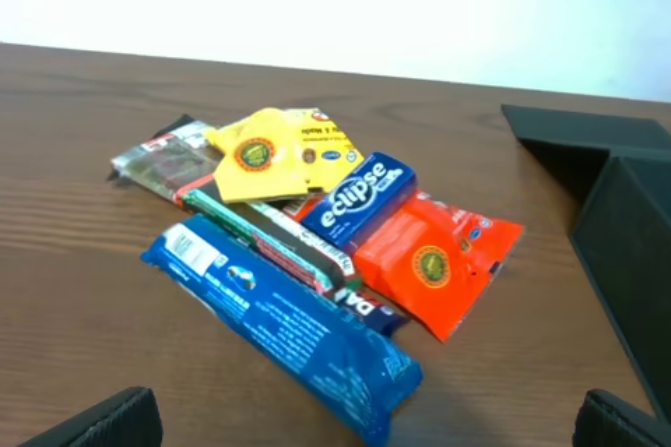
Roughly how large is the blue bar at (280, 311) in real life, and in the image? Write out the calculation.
Actual size ≈ 16.7 cm
Edge pixels: (174, 224), (396, 407)
Size in the image = √((396 - 174)² + (407 - 224)²) = 288 px
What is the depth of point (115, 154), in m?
0.397
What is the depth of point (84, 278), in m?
0.293
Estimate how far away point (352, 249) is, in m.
0.294
